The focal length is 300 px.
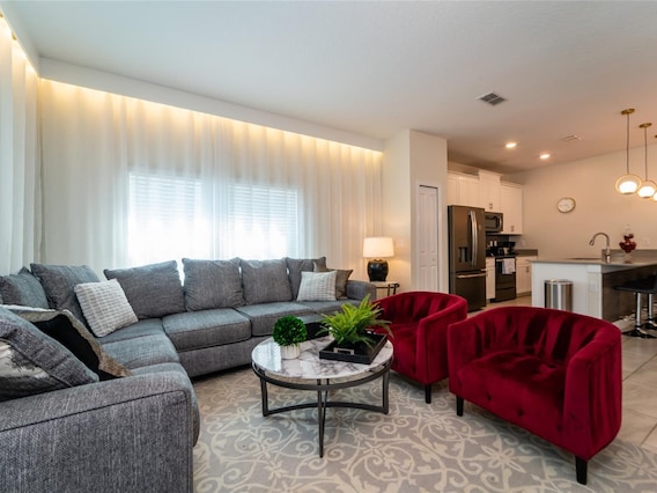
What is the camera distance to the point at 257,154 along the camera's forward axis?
12.3 feet

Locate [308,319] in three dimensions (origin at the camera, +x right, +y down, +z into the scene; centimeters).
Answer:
(-19, 70, 288)

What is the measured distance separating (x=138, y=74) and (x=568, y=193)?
7.21 m

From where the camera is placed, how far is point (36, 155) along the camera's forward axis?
2.66 m

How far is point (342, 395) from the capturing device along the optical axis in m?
2.17

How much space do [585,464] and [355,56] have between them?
3092mm

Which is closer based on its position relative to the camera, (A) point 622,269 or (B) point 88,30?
(B) point 88,30

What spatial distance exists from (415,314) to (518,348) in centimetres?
82

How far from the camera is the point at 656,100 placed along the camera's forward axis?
10.8 feet

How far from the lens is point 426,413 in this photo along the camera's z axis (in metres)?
1.93

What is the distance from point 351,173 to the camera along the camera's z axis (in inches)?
177

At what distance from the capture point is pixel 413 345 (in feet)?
7.01

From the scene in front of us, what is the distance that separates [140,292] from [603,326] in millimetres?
3326

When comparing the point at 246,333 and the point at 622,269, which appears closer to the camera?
the point at 246,333

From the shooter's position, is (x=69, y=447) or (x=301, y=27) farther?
(x=301, y=27)

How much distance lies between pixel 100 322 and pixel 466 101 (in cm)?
410

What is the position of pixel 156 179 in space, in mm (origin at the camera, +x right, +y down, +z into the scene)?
(-1803, -700, 3214)

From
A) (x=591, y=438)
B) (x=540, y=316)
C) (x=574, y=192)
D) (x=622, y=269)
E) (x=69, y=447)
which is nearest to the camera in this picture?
(x=69, y=447)

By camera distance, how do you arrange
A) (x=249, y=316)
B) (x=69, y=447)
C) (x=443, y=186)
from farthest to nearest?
(x=443, y=186) > (x=249, y=316) > (x=69, y=447)

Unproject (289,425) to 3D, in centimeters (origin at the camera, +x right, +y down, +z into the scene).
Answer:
(-24, 110, 186)

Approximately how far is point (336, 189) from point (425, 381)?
294cm

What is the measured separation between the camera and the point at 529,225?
645 centimetres

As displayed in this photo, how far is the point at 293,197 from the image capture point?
4.02 metres
